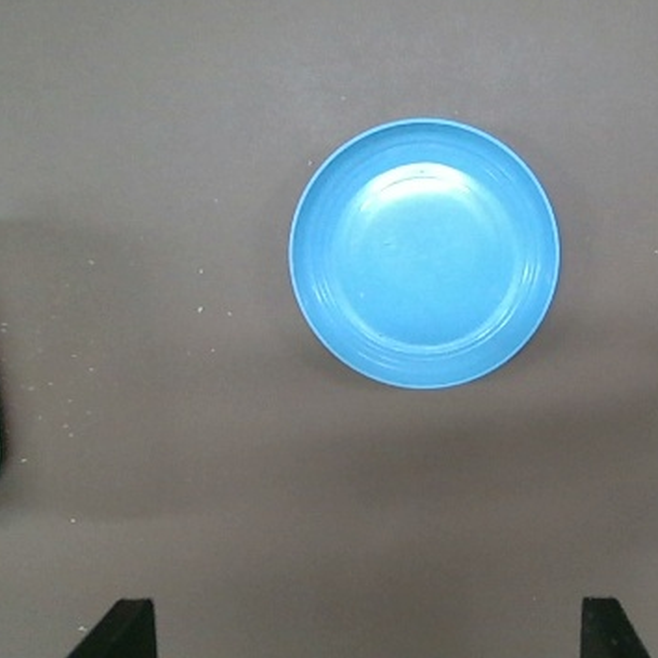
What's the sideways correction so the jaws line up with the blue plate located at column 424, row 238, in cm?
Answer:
Compared with the fingertips, the blue plate sits off to the side by 1.6cm right.
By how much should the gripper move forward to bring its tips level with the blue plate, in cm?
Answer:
Looking down the gripper's axis, the fingertips are behind the blue plate by 39.0cm.
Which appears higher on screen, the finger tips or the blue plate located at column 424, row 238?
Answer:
In the image, the blue plate located at column 424, row 238 appears higher than the finger tips.
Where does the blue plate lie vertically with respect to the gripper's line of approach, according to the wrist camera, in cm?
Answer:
From the hand camera's perspective, the blue plate is offset from the gripper centerline by 10.5cm up.
